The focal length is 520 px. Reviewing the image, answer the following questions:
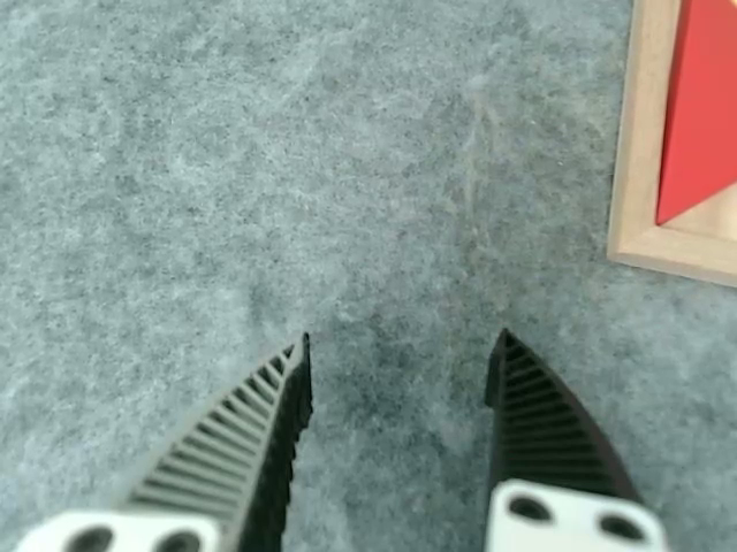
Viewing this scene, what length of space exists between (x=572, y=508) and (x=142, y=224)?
0.373 feet

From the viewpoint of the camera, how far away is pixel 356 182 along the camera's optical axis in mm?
136

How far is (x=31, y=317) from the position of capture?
12.9cm

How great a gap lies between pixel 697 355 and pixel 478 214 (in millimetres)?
61

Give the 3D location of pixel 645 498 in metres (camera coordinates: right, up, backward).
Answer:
(0.065, -0.051, -0.118)

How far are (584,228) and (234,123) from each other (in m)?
0.095

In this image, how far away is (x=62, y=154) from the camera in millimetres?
138

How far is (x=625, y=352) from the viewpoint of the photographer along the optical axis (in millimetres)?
125

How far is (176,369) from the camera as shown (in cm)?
12.5

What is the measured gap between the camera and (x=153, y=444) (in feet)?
0.397

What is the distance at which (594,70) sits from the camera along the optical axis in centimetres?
14.2

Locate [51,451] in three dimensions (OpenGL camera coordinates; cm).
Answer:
(-7.1, -4.2, -12.2)

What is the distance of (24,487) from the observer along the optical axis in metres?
0.120

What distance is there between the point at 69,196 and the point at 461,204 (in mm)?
101

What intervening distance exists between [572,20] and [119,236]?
0.135 m

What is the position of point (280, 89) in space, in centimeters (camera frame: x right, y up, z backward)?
(-2.1, 4.9, -14.2)

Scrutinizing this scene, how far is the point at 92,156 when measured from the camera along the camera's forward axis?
5.42 inches

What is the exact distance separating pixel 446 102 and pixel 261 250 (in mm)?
63
